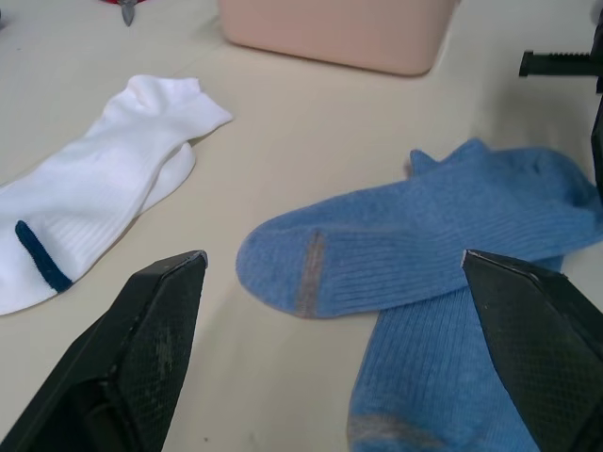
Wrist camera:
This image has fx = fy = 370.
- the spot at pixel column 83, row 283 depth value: 18.0 cm
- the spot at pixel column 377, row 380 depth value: 14.7 cm
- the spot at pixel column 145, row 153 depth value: 24.1 cm
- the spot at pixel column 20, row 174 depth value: 23.3 cm
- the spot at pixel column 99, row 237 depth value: 19.5 cm
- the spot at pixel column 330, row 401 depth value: 14.3 cm
